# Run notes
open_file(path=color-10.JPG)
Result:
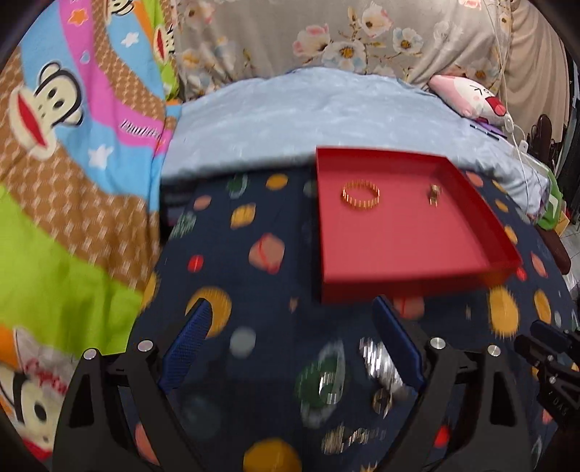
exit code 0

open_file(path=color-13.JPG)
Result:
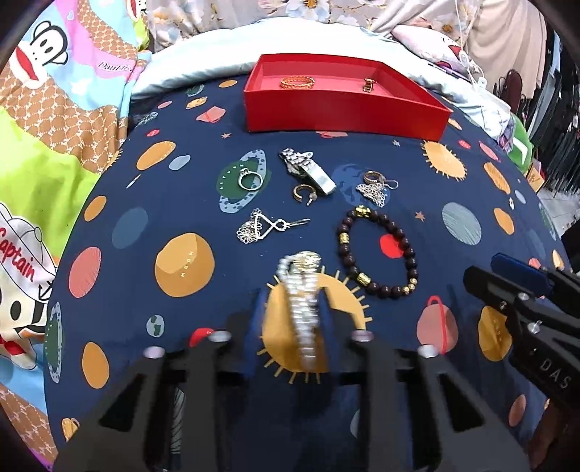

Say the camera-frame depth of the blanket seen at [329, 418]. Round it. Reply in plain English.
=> It's roughly 9 cm from the lens.
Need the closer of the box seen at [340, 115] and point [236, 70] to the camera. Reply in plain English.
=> Going with the box seen at [340, 115].
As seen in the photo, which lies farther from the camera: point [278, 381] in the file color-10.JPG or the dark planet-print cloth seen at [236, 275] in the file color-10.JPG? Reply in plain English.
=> The dark planet-print cloth seen at [236, 275] in the file color-10.JPG sits farther back.
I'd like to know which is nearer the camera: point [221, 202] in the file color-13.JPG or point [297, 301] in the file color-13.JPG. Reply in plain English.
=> Should be point [297, 301] in the file color-13.JPG.
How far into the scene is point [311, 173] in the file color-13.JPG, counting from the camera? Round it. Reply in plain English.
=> Point [311, 173] in the file color-13.JPG sits about 17 cm away.
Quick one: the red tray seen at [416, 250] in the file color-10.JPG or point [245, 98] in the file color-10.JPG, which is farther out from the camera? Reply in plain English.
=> Farther: point [245, 98] in the file color-10.JPG
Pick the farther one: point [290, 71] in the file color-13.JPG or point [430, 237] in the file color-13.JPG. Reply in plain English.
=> My answer is point [290, 71] in the file color-13.JPG.
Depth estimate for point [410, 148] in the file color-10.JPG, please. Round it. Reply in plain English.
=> It's roughly 36 cm from the lens.
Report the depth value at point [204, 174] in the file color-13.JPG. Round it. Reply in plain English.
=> 19 cm or so.
